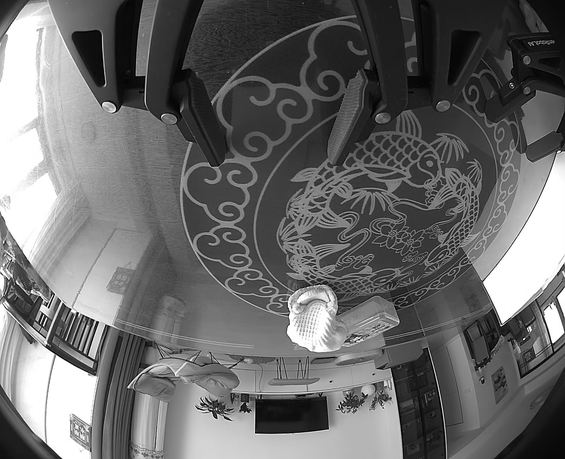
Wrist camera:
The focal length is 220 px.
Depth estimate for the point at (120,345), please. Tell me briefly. Maybe 150 cm.
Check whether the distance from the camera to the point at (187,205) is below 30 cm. Yes
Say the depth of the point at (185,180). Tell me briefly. 14 cm, roughly.
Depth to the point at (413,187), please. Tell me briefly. Roughly 14 cm from the viewpoint.
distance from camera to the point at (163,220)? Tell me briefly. Approximately 16 cm.
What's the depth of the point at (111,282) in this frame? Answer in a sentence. The depth is 22 cm.
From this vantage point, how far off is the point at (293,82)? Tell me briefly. Estimated at 10 cm.
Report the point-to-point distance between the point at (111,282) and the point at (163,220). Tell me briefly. Just about 18 cm.
